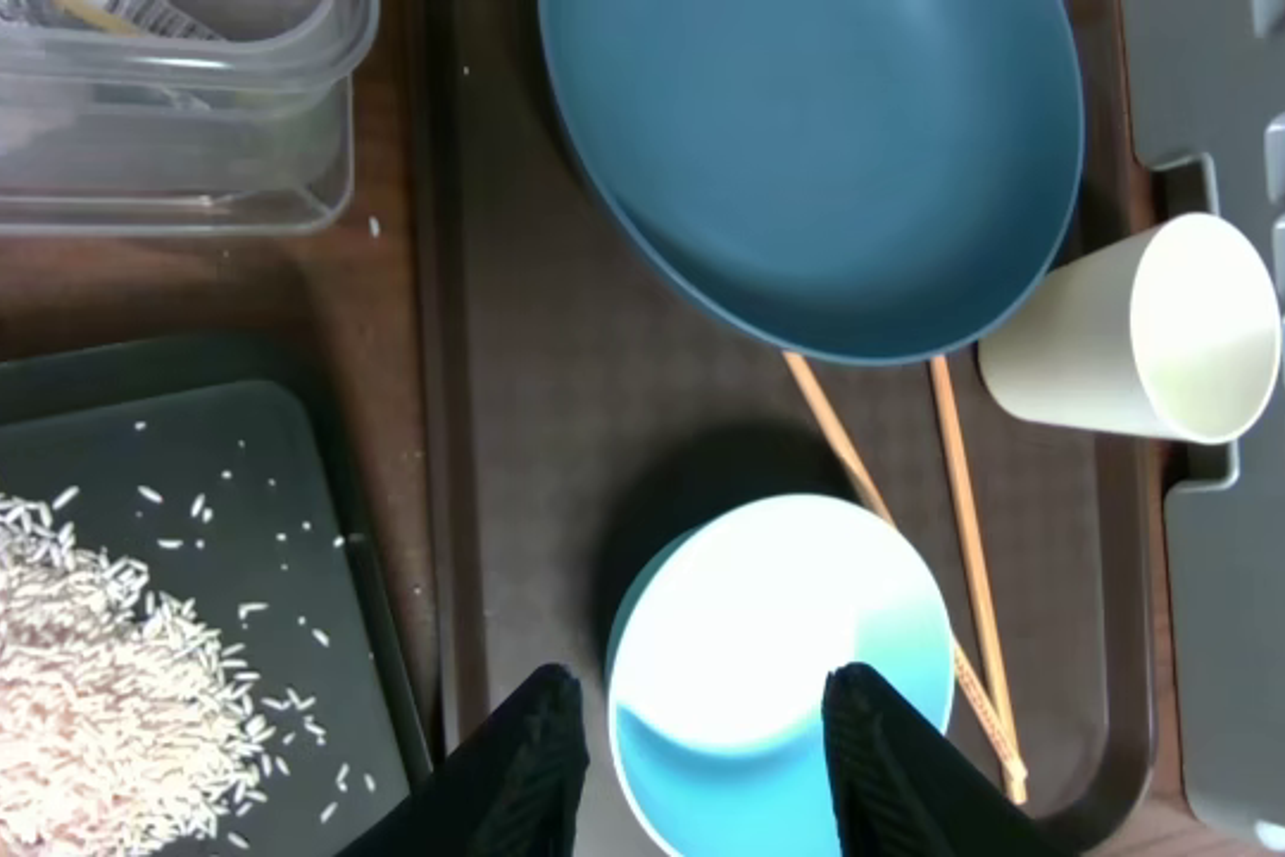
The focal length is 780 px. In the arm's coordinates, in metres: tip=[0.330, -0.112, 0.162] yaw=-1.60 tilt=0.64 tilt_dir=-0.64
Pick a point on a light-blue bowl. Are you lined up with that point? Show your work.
Light-blue bowl: pixel (791, 591)
Where the gripper would land if it went straight down: (491, 559)
Error right in the image: about 0.106 m
Error up in the image: about -0.014 m
Image right, in the arm's axes = (cos(yaw), sin(yaw)) = (cos(-1.60), sin(-1.60)) = (-0.029, -1.000)
Image up, in the arm's axes = (-sin(yaw), cos(yaw)) = (1.000, -0.029)
Move = error right * image right + error up * image up = 0.106 * (-0.029, -1.000) + (-0.014) * (1.000, -0.029) = (-0.017, -0.106) m
New position = tip + move = (0.330, -0.112) + (-0.017, -0.106) = (0.313, -0.218) m
Length of the move = sqrt((-0.017)^2 + (-0.106)^2) = 0.107 m
Lined up (within 0.02 m)? 0.107 >= 0.02, so no
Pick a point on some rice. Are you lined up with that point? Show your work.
Rice: pixel (98, 748)
Where the gripper would land if it went straight down: (491, 559)
Error right in the image: about -0.102 m
Error up in the image: about -0.046 m
Image right, in the arm's axes = (cos(yaw), sin(yaw)) = (cos(-1.60), sin(-1.60)) = (-0.029, -1.000)
Image up, in the arm's axes = (-sin(yaw), cos(yaw)) = (1.000, -0.029)
Move = error right * image right + error up * image up = -0.102 * (-0.029, -1.000) + (-0.046) * (1.000, -0.029) = (-0.043, 0.103) m
New position = tip + move = (0.330, -0.112) + (-0.043, 0.103) = (0.287, -0.009) m
Length of the move = sqrt((-0.043)^2 + 0.103^2) = 0.112 m
Lined up (within 0.02 m)? 0.112 >= 0.02, so no
